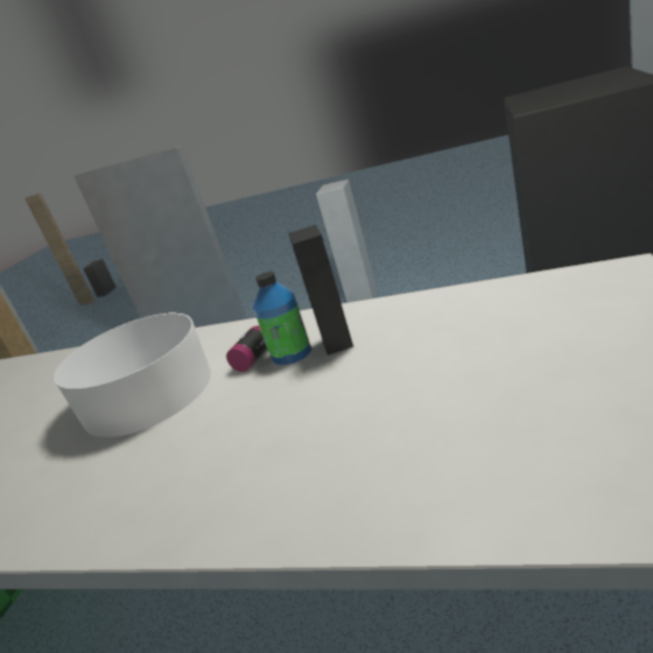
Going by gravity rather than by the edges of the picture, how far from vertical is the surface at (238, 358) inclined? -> About 0°
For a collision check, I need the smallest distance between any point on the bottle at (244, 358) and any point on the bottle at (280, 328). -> About 0.4 in
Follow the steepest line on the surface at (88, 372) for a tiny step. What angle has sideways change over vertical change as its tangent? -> About 2°
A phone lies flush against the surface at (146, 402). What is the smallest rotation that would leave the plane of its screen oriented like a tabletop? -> About 88°
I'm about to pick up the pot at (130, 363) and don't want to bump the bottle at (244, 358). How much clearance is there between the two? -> About 1.4 in
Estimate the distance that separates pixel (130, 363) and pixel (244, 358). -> About 10.0 in
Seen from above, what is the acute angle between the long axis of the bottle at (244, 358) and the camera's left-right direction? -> About 67°
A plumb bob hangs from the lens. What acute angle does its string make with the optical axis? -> About 65°
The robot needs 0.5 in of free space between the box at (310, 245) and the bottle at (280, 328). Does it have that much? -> Yep
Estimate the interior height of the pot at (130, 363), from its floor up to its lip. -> About 3.5 in
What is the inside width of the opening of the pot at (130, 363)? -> About 8.7 in
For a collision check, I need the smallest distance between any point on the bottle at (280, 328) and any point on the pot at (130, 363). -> About 4.0 in
